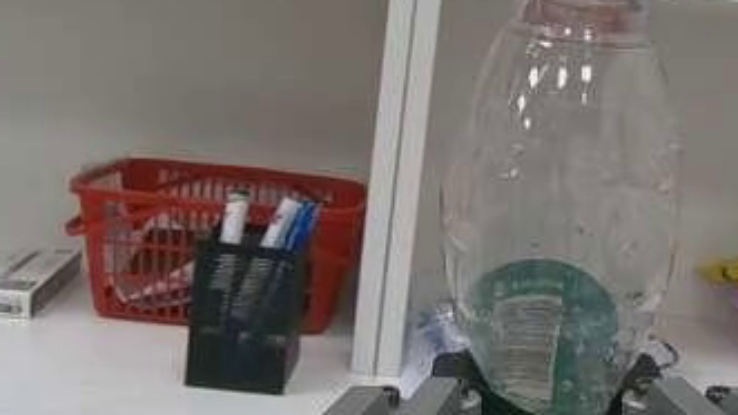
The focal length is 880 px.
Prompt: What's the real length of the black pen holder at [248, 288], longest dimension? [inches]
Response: 4.3in.

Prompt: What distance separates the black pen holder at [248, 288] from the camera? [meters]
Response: 0.617m.

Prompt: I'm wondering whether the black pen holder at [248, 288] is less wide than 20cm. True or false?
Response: True.

